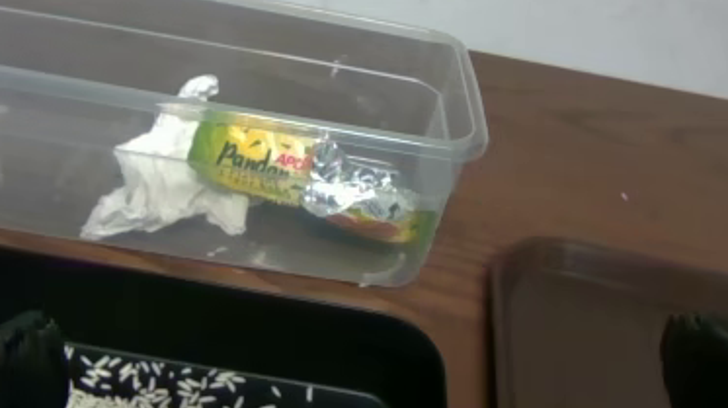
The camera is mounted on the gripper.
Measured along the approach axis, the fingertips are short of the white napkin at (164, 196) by 18.6 cm.
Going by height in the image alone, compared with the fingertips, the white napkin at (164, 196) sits higher.
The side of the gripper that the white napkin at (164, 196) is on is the left.
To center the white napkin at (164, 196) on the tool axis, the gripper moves 9.4 cm left and 9.4 cm down.
